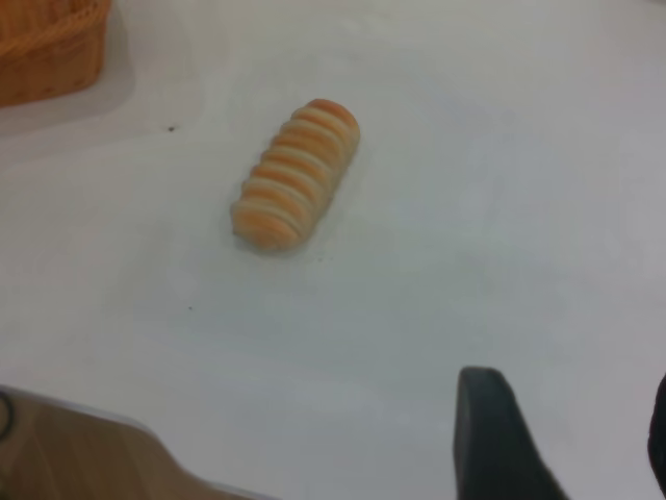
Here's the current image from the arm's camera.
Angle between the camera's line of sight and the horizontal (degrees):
58
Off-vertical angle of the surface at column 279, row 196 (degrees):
83
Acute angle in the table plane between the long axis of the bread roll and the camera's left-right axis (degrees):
65
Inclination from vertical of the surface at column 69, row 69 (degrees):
17
